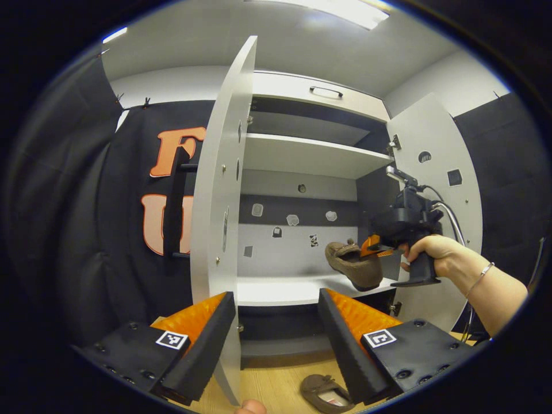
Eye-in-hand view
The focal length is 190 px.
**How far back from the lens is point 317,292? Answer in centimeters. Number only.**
42.6

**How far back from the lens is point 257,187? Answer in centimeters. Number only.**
66.1

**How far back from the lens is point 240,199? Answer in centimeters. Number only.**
64.7

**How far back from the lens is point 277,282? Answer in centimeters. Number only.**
53.6

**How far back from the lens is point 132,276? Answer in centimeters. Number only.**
61.2

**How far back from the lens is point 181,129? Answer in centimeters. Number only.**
78.5

